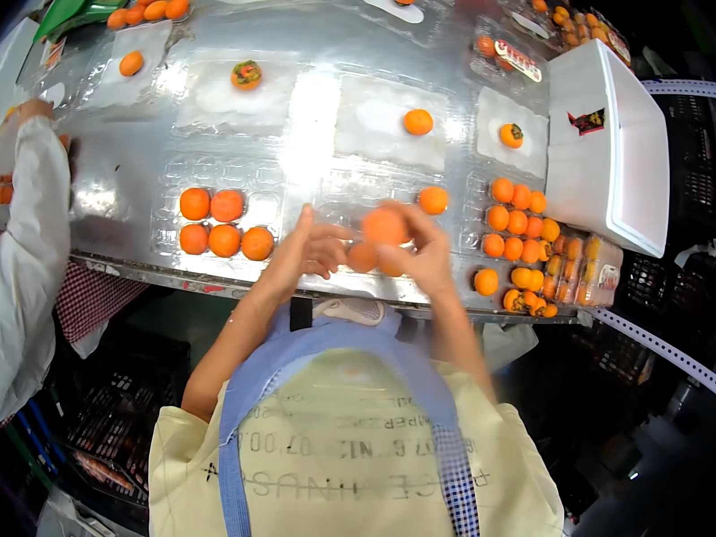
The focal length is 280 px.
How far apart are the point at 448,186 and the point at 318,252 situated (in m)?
0.273

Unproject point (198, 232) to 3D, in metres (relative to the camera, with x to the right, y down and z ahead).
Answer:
(-0.241, -0.054, 0.364)

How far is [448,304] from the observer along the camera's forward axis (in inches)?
12.57

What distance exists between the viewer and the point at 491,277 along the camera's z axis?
49.1 centimetres

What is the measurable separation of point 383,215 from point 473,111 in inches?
13.64

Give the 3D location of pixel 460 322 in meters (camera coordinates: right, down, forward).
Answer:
(0.128, 0.067, 0.325)

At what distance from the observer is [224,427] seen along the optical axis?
181 millimetres

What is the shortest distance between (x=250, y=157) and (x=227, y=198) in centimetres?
8.0

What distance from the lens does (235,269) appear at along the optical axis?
1.381 ft

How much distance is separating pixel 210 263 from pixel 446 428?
0.408m

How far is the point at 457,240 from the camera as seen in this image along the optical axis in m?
0.494

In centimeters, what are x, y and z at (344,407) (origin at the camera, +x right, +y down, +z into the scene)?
(-1.0, 11.2, 20.4)

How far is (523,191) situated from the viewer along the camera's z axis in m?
0.460

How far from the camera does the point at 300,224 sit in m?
0.300

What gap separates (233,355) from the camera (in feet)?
0.970

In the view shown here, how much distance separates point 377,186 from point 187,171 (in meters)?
0.313

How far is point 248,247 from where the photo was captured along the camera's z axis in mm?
376

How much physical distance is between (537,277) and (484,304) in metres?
0.146
